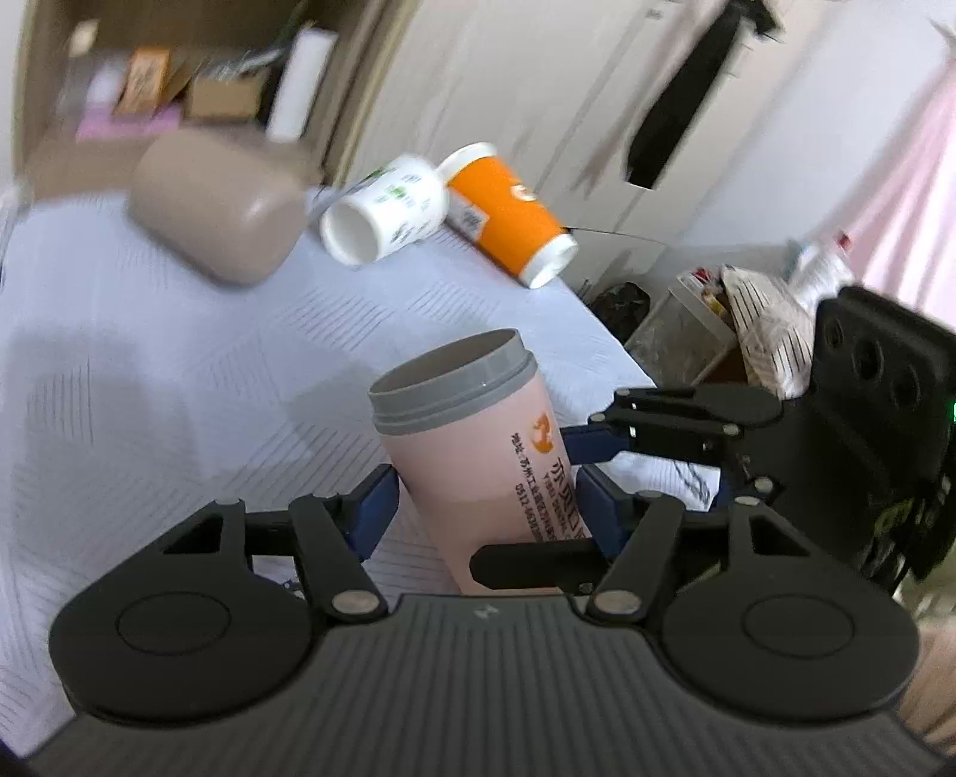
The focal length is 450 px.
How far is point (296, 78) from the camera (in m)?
0.51
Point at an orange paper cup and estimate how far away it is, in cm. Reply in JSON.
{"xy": [493, 208], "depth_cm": 37.5}
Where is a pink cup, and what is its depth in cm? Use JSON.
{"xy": [466, 422], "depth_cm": 13.3}
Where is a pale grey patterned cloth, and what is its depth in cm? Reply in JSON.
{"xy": [154, 389], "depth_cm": 17.1}
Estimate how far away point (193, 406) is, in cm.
17.8
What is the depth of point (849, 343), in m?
0.14
